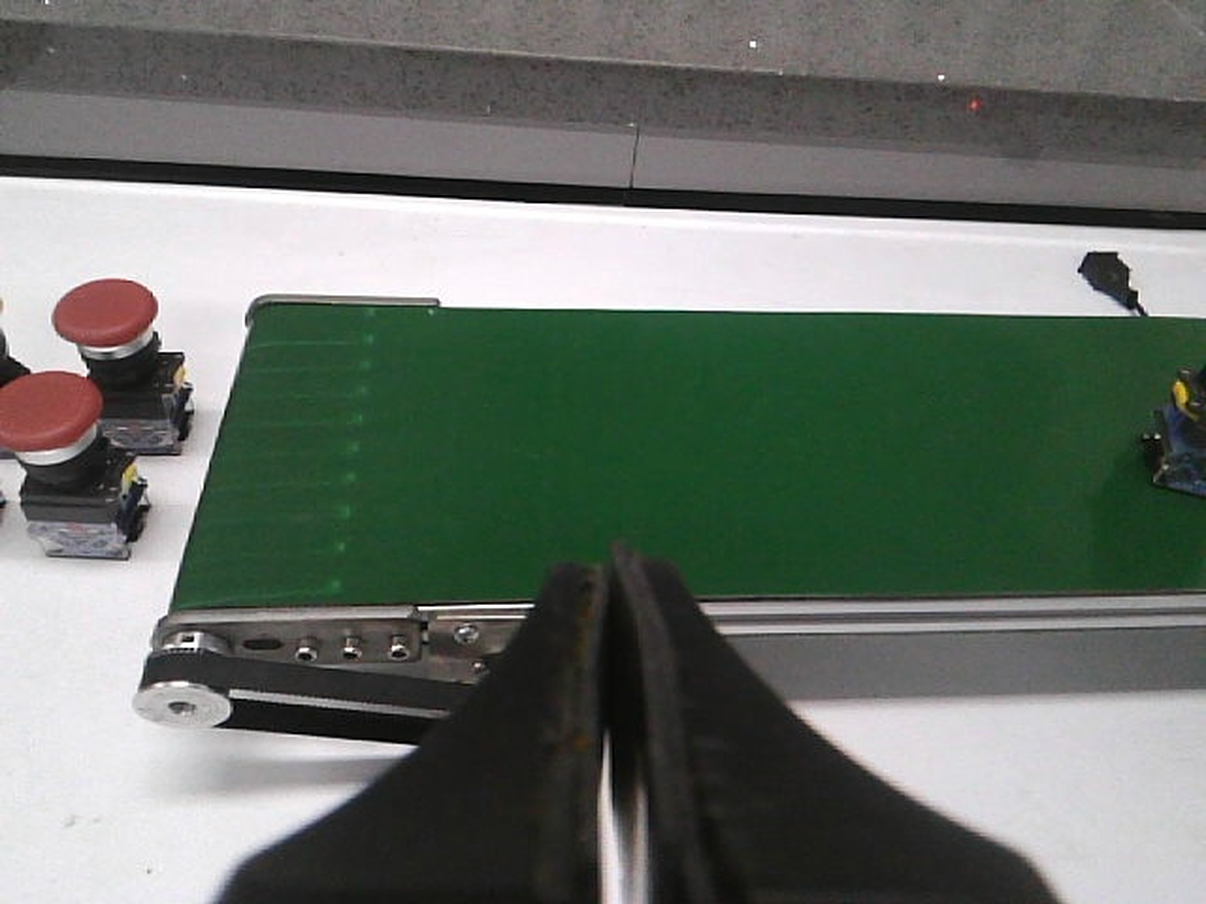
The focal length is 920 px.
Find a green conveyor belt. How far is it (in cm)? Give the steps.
Pixel: (411, 452)
Endpoints: (213, 457), (1138, 440)
Size in the image = √((1138 - 213)² + (457 - 440)²) = 925 px
True size ≈ 35.9 cm
Depth = focal length × true size / size in the image = 920 × 35.9 / 925 = 35.7 cm
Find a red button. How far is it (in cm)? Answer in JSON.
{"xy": [102, 311], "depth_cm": 37.0}
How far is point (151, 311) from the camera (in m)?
0.38
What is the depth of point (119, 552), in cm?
37.2
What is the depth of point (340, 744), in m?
0.33
